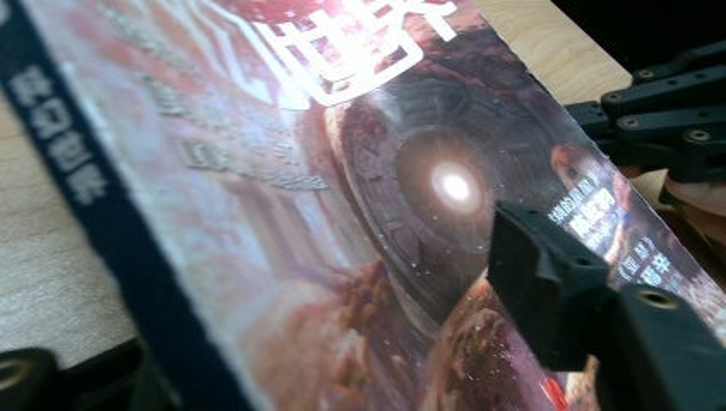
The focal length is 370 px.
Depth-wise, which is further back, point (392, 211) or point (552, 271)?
Point (392, 211)

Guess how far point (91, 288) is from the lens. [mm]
Approx. 84 millimetres

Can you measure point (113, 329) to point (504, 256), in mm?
Approx. 91 millimetres

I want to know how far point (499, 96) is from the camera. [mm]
Approx. 149 millimetres

